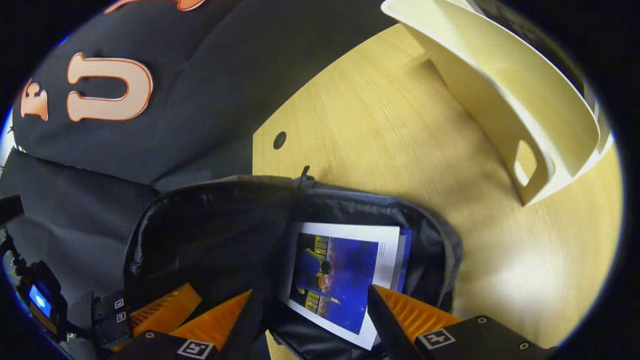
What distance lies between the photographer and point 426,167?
281 millimetres

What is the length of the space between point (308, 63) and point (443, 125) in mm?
400

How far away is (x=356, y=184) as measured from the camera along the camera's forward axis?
0.364 meters

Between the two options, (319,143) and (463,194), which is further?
(319,143)

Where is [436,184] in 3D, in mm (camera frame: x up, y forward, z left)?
(-3, 265, -162)

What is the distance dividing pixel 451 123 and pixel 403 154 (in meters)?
0.099

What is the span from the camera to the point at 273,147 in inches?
23.84

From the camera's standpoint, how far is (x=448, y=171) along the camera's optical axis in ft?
0.842

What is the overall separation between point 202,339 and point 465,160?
1.101 feet

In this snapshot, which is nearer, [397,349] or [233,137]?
[397,349]

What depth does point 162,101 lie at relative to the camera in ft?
1.413

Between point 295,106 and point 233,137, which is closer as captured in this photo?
point 295,106

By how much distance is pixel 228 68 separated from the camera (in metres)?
0.428

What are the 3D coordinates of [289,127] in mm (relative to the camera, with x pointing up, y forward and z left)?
(168, 571, 81)

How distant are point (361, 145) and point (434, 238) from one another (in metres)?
0.224

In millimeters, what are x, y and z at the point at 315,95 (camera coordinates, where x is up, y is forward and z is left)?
(253, 523, 9)

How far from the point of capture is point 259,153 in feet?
2.173

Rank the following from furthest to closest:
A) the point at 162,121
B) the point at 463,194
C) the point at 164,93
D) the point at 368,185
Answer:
the point at 162,121, the point at 164,93, the point at 368,185, the point at 463,194

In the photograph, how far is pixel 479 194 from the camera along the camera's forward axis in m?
0.219

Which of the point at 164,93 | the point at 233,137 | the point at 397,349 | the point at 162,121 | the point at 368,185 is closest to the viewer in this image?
the point at 397,349

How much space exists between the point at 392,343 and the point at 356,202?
24.6 centimetres

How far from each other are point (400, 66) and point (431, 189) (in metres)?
0.285

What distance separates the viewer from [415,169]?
0.293m
